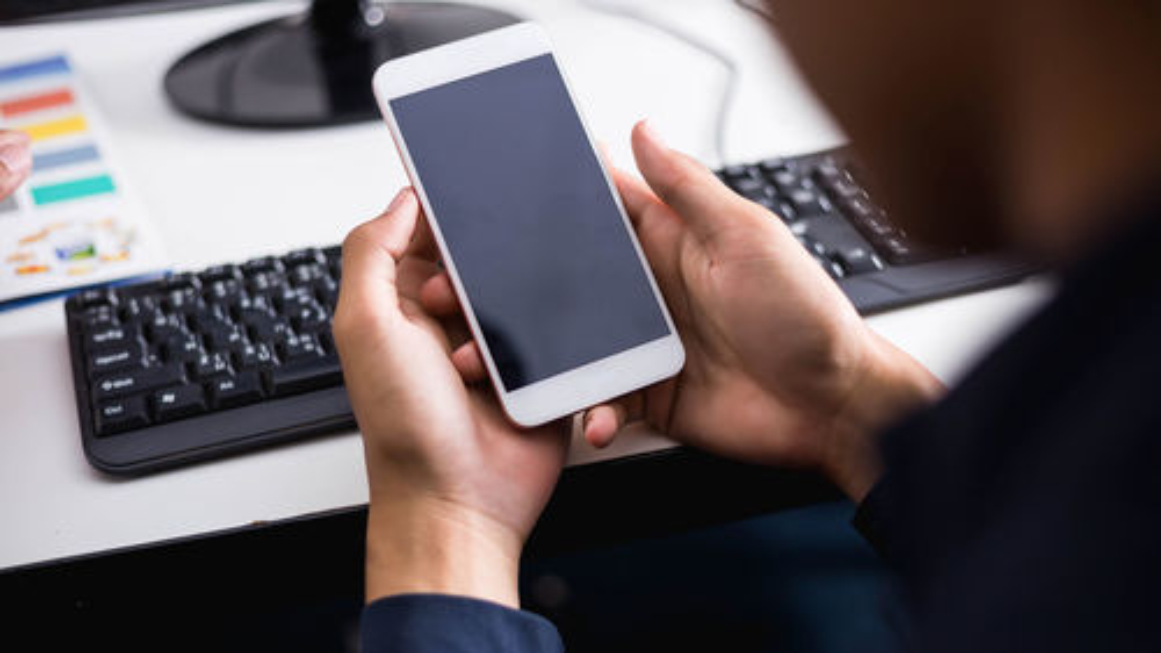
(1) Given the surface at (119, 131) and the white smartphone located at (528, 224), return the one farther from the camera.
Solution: The surface at (119, 131)
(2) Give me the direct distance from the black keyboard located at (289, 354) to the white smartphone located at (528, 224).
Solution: Around 109 mm
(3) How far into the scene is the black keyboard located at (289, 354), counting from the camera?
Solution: Around 727 mm
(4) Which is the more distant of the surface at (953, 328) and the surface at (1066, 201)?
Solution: The surface at (953, 328)
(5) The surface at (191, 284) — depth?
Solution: Around 764 mm
